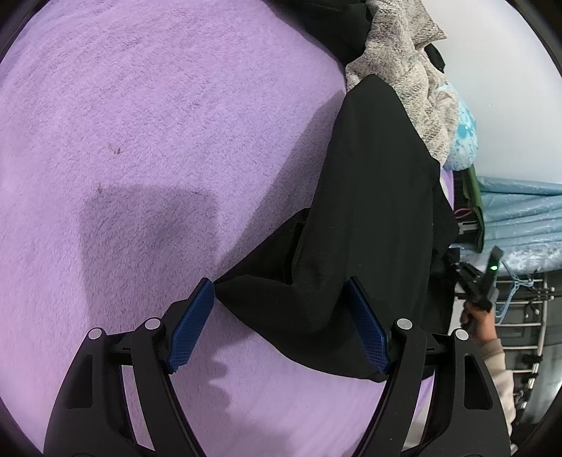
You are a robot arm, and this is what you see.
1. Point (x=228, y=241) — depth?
About 6.1 in
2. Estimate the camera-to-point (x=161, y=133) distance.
About 5.0 in
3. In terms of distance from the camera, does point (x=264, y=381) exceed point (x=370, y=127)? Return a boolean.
False
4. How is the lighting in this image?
Bright, with soft shadows
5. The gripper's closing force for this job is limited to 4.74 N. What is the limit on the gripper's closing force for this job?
The closing force is limited to 4.74 N.
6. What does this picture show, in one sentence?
A gripper with blue pieces on its black fingers is positioned over a black cloth item on a purple fabric surface.
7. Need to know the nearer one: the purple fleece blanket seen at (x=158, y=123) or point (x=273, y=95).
The purple fleece blanket seen at (x=158, y=123)
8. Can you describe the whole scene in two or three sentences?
A black piece of fabric lies partly folded on a soft purple surface, with black gripper parts in the foreground that have blue pieces on them. More fabric, including a speckled light-coloured piece, is bunched near the top. On the right, past the edge of the purple surface, there are light blue fabric and a person's hand.
